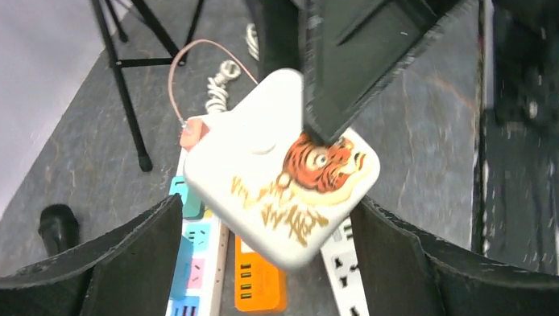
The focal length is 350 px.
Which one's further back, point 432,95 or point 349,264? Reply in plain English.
I think point 432,95.
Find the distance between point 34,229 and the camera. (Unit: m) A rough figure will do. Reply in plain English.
0.54 m or so.
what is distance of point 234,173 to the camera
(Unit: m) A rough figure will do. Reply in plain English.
0.12 m or so.
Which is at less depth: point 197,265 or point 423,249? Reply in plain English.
Point 423,249, it seems.
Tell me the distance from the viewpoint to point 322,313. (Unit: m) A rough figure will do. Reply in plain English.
I'd say 0.37 m.
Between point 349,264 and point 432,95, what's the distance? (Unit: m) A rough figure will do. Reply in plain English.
That's roughly 0.25 m.
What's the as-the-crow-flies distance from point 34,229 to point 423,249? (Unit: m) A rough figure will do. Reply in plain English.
Around 0.63 m.
